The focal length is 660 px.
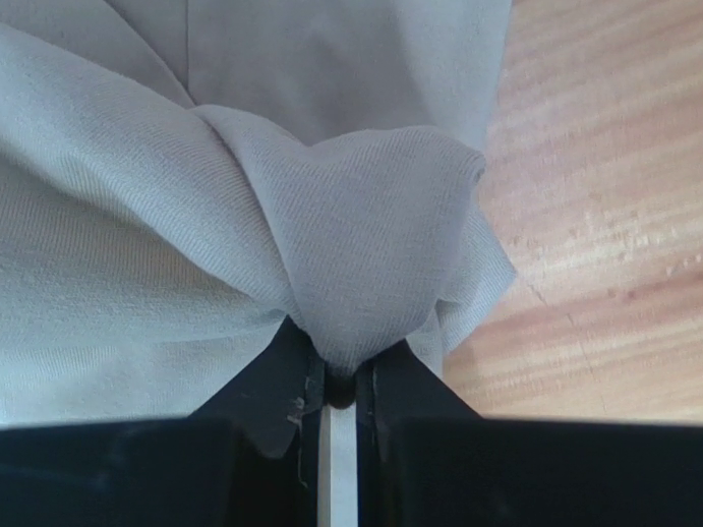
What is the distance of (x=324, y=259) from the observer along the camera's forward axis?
0.114 meters

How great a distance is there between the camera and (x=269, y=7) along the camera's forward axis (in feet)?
0.572

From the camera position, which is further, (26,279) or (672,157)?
(672,157)

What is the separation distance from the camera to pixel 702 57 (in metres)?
0.182

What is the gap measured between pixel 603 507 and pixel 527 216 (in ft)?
0.587

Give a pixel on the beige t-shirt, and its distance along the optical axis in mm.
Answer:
(14, 182), 123 mm

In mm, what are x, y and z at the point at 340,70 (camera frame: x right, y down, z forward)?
(-3, -53, 180)

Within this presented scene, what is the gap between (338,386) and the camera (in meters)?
0.108

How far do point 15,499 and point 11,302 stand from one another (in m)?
0.104

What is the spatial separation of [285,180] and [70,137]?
0.040 m

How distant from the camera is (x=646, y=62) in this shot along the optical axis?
0.601ft

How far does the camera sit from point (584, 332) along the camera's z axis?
219 millimetres

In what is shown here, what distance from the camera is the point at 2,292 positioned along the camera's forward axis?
0.404 feet

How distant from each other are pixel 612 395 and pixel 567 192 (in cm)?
7.7

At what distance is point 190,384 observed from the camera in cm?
17.1

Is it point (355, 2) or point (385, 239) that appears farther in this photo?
point (355, 2)

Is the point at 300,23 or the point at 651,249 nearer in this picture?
the point at 300,23

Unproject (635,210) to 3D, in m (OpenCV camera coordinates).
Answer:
(0.087, -0.017, 0.201)
